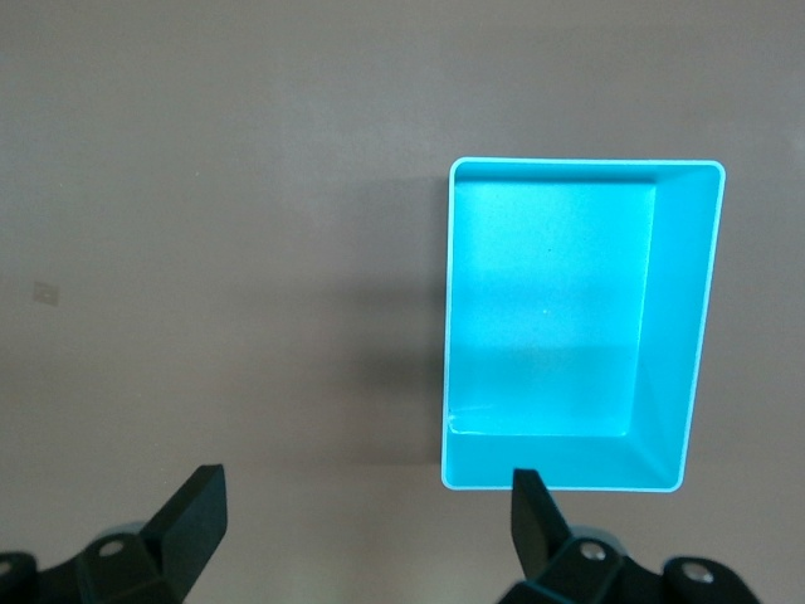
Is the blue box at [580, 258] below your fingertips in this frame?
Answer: No.
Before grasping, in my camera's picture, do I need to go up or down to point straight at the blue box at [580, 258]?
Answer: Up.
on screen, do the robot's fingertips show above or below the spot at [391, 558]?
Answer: Above.
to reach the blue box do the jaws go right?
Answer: Yes.
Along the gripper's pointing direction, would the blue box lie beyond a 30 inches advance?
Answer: No.
